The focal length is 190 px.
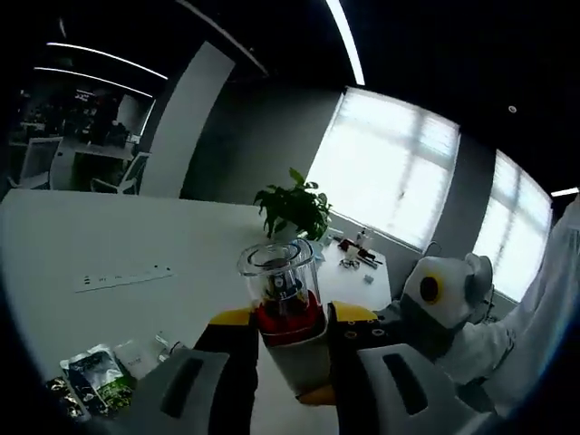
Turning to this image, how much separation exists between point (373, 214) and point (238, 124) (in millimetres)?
2571

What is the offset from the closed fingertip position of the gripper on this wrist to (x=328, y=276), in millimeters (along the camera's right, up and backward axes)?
(150, -200, -652)

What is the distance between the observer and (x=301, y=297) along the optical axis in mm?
89

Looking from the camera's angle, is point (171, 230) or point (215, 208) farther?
point (215, 208)

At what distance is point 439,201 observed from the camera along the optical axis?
1.83 m

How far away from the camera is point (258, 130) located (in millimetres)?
2772

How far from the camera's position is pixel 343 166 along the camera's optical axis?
2359 millimetres

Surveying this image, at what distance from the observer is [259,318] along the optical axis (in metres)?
0.09

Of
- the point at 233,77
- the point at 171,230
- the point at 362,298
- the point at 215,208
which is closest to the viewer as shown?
the point at 171,230

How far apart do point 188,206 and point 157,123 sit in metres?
1.93

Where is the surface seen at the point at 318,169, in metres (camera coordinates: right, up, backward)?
(0.332, 0.633, -2.495)

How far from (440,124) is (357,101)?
48.36 inches

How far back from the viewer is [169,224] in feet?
2.06

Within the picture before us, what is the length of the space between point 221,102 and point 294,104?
5.441 feet

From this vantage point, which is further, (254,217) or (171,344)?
(254,217)

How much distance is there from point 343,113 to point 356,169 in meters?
0.85

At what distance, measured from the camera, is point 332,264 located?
0.94 m

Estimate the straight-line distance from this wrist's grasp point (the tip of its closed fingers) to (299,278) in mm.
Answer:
42

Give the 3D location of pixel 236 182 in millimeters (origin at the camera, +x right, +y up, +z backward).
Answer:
(-907, 549, -2906)

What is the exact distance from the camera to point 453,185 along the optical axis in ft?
5.54

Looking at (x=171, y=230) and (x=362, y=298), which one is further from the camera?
(x=362, y=298)

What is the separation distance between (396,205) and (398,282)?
3.090 feet

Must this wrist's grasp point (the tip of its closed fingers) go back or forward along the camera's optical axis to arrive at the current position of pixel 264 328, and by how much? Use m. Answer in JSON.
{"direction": "back", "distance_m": 0.035}

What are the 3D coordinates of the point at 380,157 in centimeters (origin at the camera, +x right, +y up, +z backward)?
(108.4, 75.4, -215.2)

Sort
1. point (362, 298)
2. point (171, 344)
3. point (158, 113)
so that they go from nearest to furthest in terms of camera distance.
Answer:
point (171, 344) < point (362, 298) < point (158, 113)

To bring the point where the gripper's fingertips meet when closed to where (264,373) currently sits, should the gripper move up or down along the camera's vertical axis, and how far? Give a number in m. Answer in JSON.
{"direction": "down", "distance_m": 0.218}

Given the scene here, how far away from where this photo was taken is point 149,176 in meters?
2.02
